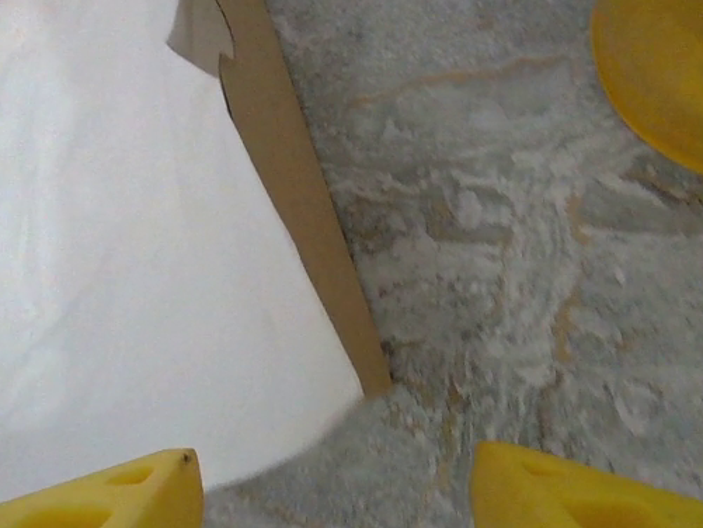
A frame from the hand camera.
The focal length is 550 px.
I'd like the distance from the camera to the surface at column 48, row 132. 0.194 m.
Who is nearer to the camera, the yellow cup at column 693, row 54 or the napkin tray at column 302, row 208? The yellow cup.
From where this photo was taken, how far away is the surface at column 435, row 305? 0.165 m.
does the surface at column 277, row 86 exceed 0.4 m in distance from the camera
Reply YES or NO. NO.
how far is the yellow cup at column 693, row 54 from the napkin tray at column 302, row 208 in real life 0.096 m.
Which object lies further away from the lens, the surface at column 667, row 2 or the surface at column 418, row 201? The surface at column 418, row 201.
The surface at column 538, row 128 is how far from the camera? 0.158 m.
